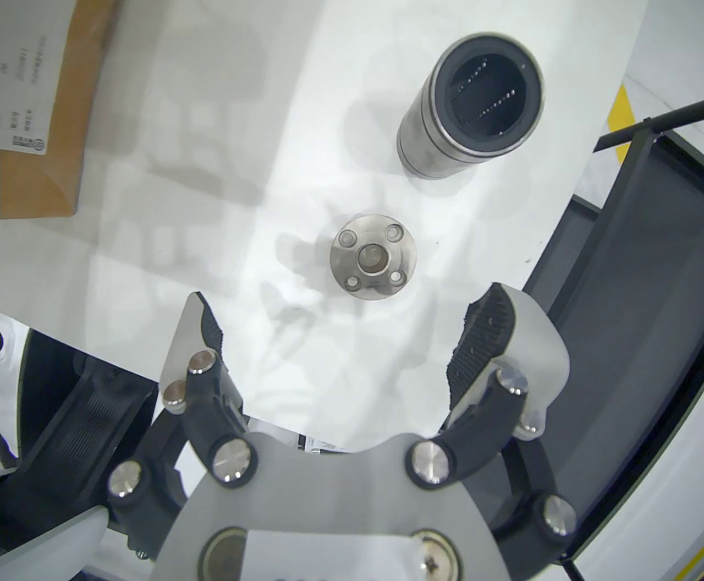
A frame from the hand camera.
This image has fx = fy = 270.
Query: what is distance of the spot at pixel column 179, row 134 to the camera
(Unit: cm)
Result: 17.4 cm
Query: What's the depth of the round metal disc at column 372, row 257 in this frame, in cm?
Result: 16.6 cm
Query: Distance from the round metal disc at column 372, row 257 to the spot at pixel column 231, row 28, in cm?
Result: 17.5 cm
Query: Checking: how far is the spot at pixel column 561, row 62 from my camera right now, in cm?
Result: 15.7 cm
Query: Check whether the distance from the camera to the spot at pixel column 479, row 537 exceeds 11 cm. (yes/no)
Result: no
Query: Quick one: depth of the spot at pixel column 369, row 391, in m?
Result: 0.216 m
